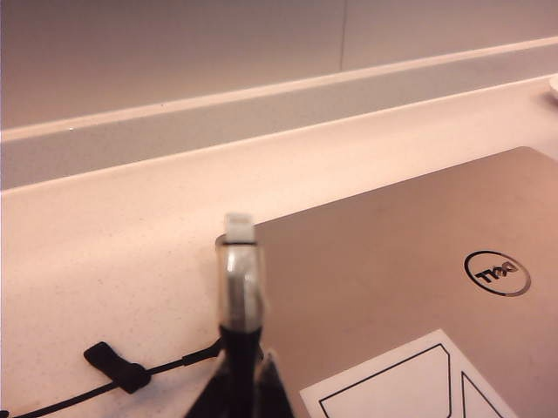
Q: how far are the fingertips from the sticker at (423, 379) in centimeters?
14.5 cm
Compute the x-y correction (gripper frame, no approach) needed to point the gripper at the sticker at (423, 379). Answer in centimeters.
right 7.9 cm, then down 9.7 cm
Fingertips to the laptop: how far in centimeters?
21.9 cm
